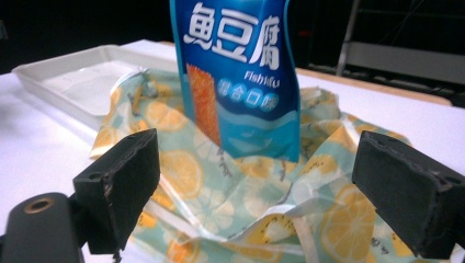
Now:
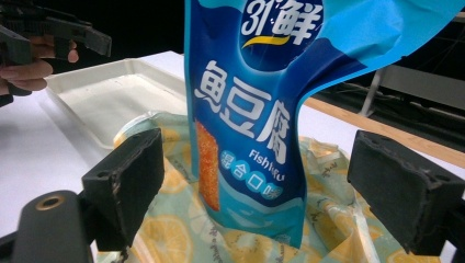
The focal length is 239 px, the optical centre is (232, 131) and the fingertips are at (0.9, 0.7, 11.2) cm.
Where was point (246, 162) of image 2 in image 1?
[242, 84]
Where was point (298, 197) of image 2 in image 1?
[293, 111]
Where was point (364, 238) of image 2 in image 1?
[351, 132]
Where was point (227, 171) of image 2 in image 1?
[225, 98]
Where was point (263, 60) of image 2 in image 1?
out of view
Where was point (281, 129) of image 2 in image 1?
[272, 37]
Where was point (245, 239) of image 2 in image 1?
[249, 159]
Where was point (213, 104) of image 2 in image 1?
[203, 43]
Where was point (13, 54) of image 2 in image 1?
out of view
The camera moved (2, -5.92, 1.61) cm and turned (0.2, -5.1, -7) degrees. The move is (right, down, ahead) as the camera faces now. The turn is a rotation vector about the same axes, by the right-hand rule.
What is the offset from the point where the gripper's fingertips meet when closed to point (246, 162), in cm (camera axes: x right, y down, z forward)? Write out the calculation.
Same point in image 1: (242, 84)
Lens distortion: small
With the camera's turn undone = (242, 84) rotated by (-0.2, 5.1, 7) degrees = (269, 87)
Shift in y = 87 - 162 = -75 px
Pixels from centre = 87 - 131 = -44 px
Depth = (focal length * move down - pixels from centre * move ahead) / shift = (239 * (-5.92) - (-44) * 1.61) / (-75) = (-1414.88 - (-70.84)) / (-75) = -1344.04 / (-75) = 17.9 cm
Right of the camera = (x - centre x) * depth / focal length = (246 - 232) * 17.9 / 239 = 1.0 cm
Down from the camera = (y - centre y) * depth / focal length = (162 - 131) * 17.9 / 239 = 2.3 cm
From the fingertips = (right, down, depth) - fingertips = (1.0, 2.3, 17.9) - (0.9, 0.7, 11.2) = (0.1, 1.6, 6.7) cm
Would the fingertips close on that exact spot? no
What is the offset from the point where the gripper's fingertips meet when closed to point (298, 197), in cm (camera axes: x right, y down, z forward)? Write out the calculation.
Same point in image 1: (293, 111)
Lens distortion: small
With the camera's turn undone = (293, 111) rotated by (-0.2, 5.1, 7) degrees = (318, 120)
Shift in y = 120 - 197 = -77 px
Pixels from centre = 120 - 131 = -11 px
Depth = (focal length * move down - pixels from centre * move ahead) / shift = (239 * (-5.92) - (-11) * 1.61) / (-77) = (-1414.88 - (-17.71)) / (-77) = -1397.17 / (-77) = 18.1 cm
Right of the camera = (x - centre x) * depth / focal length = (298 - 232) * 18.1 / 239 = 5.0 cm
Down from the camera = (y - centre y) * depth / focal length = (197 - 131) * 18.1 / 239 = 5.0 cm
From the fingertips = (right, down, depth) - fingertips = (5.0, 5.0, 18.1) - (0.9, 0.7, 11.2) = (4.1, 4.3, 6.9) cm
Would the fingertips close on that exact spot? no
